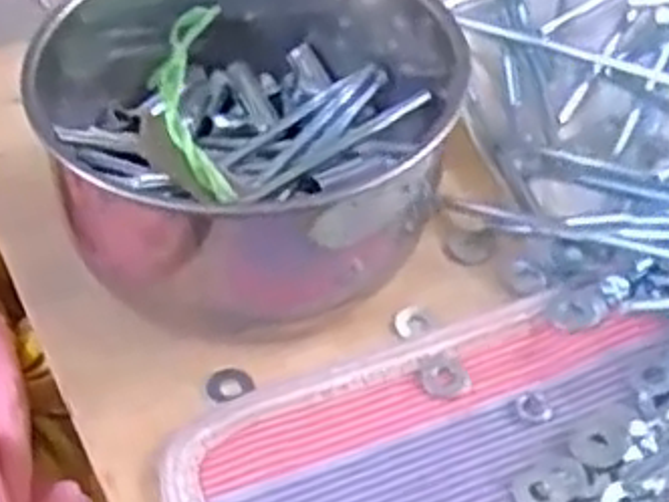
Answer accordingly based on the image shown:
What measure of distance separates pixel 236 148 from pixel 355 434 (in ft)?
0.45

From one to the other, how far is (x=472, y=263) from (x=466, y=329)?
0.146 ft

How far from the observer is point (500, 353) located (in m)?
0.46

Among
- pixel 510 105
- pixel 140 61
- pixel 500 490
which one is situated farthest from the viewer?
pixel 510 105

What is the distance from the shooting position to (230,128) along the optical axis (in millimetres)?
507

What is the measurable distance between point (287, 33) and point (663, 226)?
7.36 inches

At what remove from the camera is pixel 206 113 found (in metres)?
0.51

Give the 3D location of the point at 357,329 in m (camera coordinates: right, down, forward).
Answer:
(0.009, 0.031, 0.464)

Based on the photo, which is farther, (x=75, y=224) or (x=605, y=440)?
(x=75, y=224)

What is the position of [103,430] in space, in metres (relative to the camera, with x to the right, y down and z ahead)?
(-0.087, 0.068, 0.431)

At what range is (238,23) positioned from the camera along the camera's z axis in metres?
0.55

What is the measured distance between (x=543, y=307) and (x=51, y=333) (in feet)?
0.65

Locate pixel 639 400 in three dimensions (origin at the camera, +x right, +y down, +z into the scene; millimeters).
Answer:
(111, 55, 442)

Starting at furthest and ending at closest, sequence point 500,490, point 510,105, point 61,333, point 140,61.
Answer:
point 510,105
point 140,61
point 61,333
point 500,490

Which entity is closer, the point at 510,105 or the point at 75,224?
the point at 75,224

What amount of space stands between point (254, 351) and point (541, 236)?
5.37 inches

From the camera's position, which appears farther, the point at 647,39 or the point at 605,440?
the point at 647,39

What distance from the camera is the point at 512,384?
1.479 ft

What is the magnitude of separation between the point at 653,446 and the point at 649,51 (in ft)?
0.82

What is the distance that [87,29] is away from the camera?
0.53 meters

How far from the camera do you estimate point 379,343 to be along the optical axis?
18.21 inches

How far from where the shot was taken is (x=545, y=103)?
1.896ft

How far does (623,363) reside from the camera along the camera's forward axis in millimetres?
456
